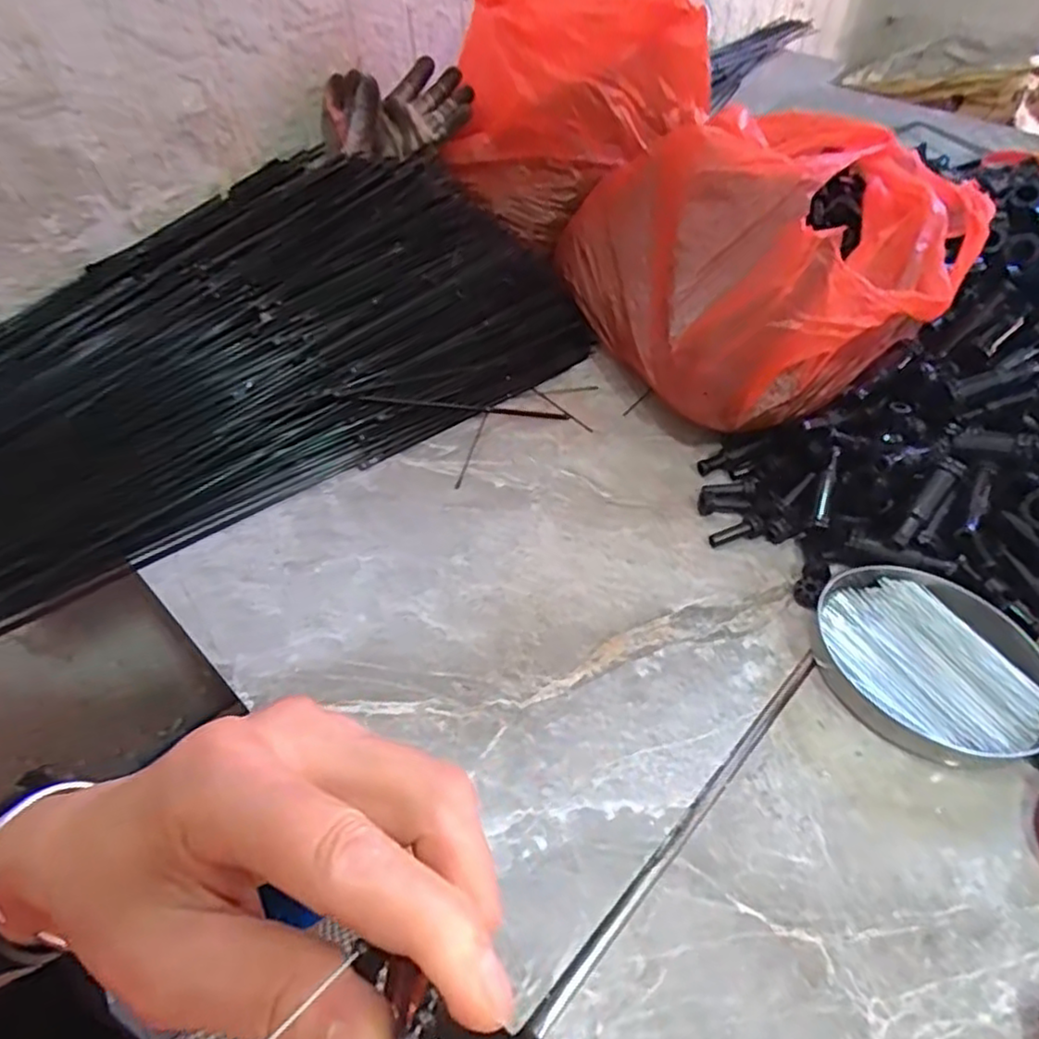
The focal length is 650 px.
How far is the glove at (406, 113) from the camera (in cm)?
67.1
